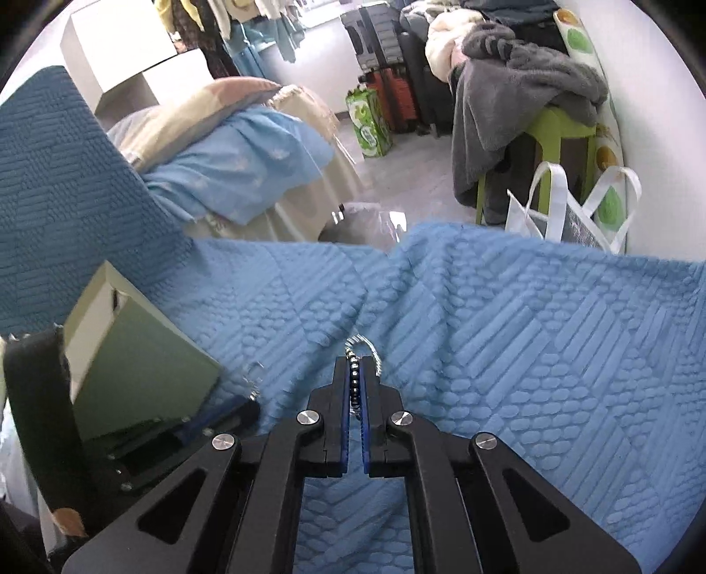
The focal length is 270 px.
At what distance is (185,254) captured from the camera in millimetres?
382

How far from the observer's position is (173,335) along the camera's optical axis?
167 millimetres

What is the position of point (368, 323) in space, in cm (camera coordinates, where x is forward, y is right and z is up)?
(18.9, 1.3, -2.0)

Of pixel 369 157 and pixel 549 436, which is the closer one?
pixel 549 436

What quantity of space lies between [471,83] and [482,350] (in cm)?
58.5

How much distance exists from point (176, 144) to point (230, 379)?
1.419 feet

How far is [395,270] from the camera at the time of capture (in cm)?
20.8

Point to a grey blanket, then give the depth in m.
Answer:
(521, 97), 0.299 m

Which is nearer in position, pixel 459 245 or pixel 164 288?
pixel 459 245

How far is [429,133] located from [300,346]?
1507mm

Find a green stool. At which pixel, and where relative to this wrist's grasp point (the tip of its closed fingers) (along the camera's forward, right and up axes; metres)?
(556, 146), offset (0.211, 0.387, 0.316)

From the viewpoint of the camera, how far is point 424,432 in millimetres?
70

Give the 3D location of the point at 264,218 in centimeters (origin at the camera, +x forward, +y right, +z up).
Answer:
(57.5, -19.4, 17.3)

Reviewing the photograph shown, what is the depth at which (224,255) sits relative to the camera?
337 mm

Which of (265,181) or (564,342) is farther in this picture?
(265,181)

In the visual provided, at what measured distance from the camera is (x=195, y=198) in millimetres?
411

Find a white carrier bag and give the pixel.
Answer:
(556, 207)

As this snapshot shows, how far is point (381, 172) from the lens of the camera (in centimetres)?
114.9

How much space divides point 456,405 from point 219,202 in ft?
1.628

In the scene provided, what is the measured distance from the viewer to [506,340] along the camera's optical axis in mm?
155
